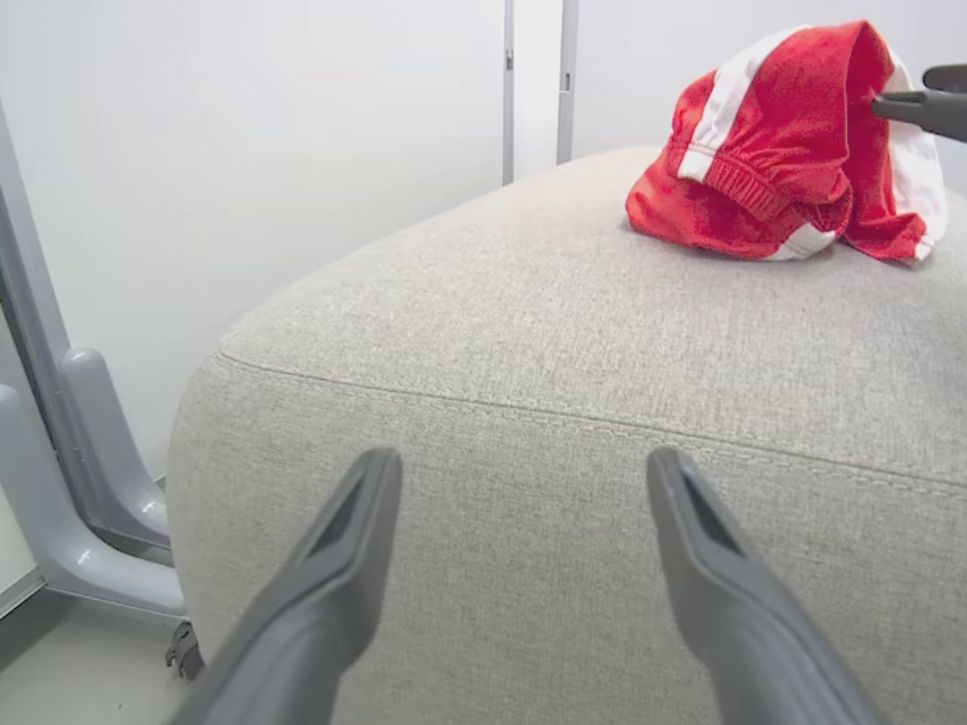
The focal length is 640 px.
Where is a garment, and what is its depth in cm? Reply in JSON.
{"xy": [786, 174], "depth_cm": 31.8}
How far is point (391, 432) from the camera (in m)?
0.279
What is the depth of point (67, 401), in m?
0.543
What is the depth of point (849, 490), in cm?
23.0
